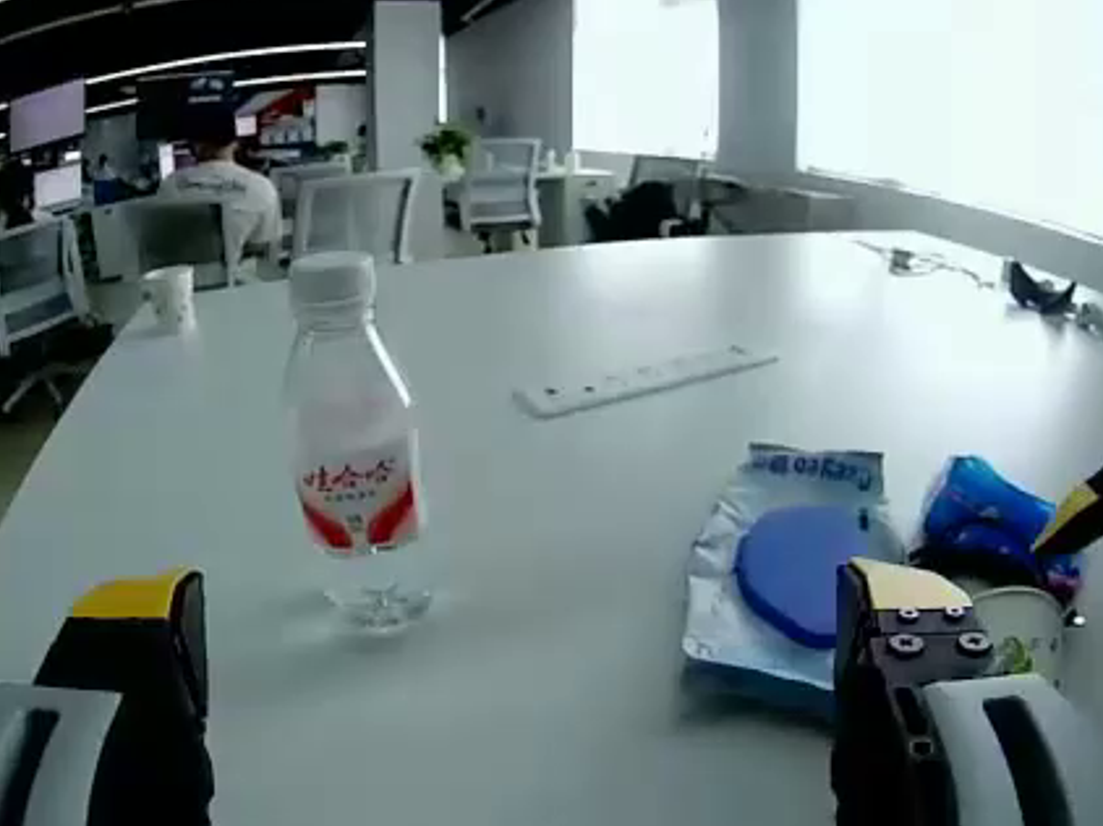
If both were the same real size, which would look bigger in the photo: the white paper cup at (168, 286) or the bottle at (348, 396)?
The bottle
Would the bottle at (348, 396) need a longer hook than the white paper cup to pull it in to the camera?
No
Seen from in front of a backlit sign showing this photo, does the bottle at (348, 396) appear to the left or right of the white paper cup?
Right
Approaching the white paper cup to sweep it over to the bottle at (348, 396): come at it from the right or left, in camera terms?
Left
